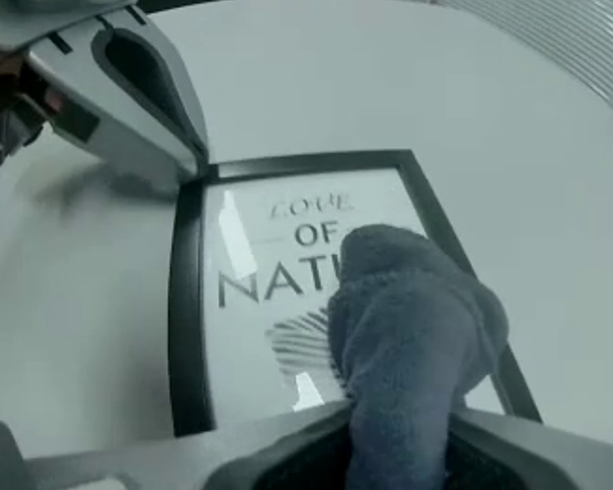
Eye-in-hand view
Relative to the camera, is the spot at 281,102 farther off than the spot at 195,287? yes
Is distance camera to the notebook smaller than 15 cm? no notebook in view
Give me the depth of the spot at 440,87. 27.8 cm
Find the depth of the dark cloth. 8.6 cm
